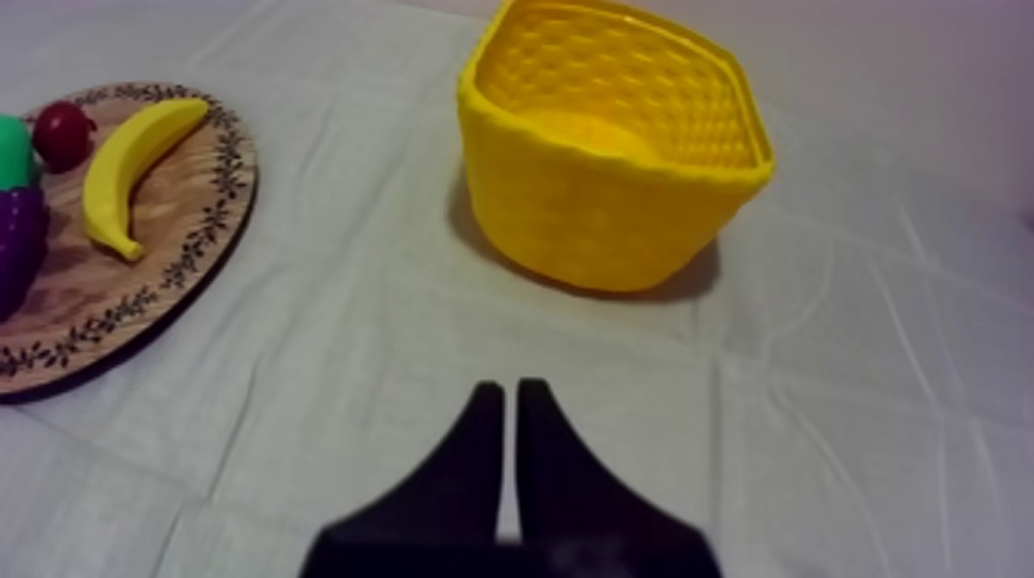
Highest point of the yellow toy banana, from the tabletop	4 centimetres
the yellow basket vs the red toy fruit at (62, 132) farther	the yellow basket
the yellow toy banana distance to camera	33 centimetres
